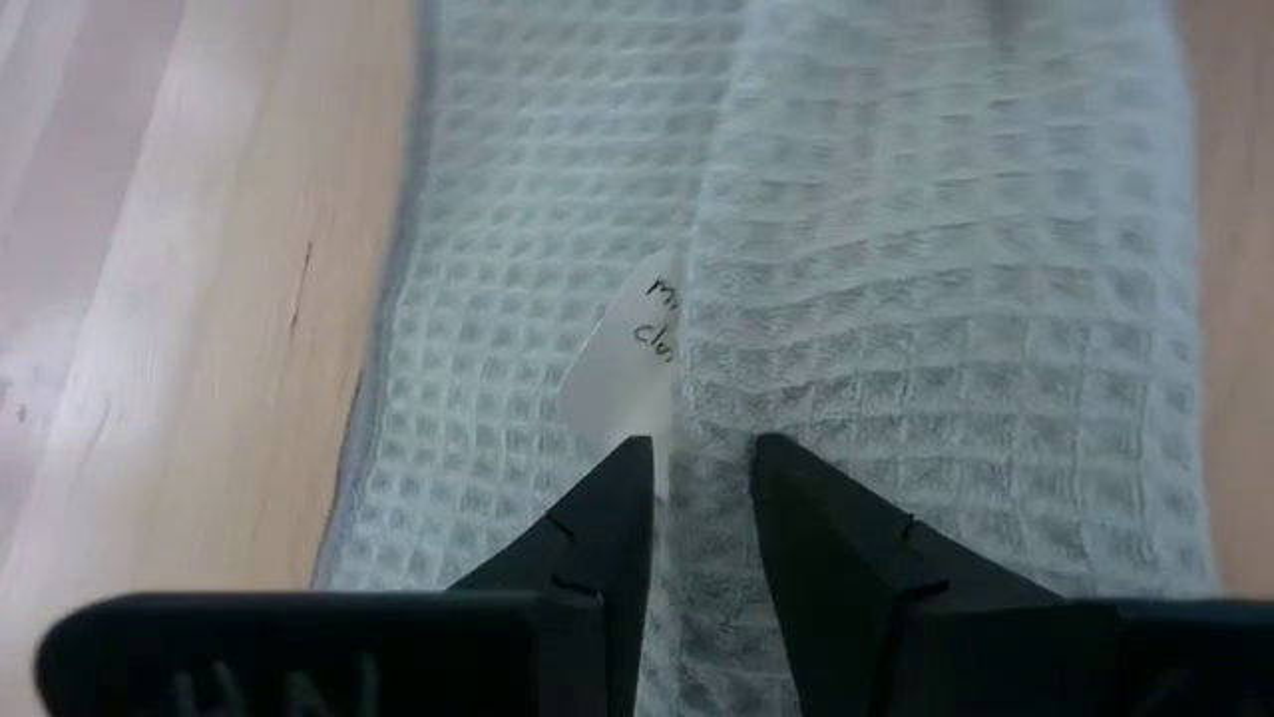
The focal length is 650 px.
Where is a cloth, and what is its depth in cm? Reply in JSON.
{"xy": [900, 160], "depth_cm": 11.9}
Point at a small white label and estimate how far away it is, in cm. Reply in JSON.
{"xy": [618, 385], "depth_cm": 13.1}
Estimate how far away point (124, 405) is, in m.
0.163
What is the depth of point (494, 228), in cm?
14.9
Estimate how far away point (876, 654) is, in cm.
6.2
